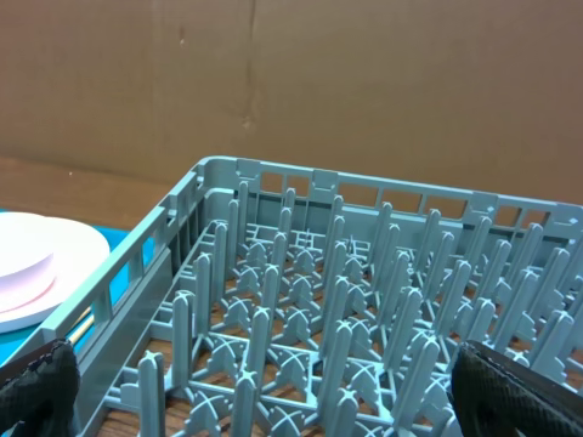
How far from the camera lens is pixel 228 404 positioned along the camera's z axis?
10.05 inches

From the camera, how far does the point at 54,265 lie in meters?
0.34

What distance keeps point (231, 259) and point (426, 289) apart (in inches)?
8.11

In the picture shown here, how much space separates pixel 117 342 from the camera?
26.7cm

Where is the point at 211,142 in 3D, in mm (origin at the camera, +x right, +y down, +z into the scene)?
(-123, -117, 599)

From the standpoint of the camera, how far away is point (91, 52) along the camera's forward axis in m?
0.57

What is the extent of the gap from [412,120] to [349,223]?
17.5cm

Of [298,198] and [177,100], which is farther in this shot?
[177,100]

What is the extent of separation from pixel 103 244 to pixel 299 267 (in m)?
0.21

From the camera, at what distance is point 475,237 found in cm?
47.6

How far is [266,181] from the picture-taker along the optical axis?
0.52 meters

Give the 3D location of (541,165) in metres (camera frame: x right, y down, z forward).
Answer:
(0.330, -0.070, 0.544)

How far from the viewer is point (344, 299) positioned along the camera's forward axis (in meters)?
0.30

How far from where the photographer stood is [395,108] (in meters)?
0.54

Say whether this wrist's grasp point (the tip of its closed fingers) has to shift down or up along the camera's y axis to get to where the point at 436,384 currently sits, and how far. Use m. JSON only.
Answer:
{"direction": "down", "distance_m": 0.083}

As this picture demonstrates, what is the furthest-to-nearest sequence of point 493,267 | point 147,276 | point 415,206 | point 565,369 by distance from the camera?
point 415,206
point 493,267
point 565,369
point 147,276

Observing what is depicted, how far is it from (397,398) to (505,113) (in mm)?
413

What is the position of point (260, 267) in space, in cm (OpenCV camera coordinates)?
(-3.5, 5.4, 43.2)

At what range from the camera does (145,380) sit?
7.73 inches

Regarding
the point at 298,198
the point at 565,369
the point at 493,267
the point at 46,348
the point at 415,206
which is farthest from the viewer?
the point at 415,206

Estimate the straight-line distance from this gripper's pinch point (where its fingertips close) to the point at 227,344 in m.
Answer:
0.22

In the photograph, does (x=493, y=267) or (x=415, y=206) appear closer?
(x=493, y=267)

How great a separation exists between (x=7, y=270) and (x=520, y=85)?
1.944 ft

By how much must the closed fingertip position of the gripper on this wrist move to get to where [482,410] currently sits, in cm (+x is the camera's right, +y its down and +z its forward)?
(4.7, 0.7, -0.8)

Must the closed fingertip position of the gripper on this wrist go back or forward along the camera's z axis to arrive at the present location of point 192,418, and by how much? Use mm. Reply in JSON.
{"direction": "forward", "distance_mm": 147}

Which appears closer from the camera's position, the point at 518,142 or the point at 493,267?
the point at 493,267

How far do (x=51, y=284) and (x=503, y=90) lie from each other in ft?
1.83
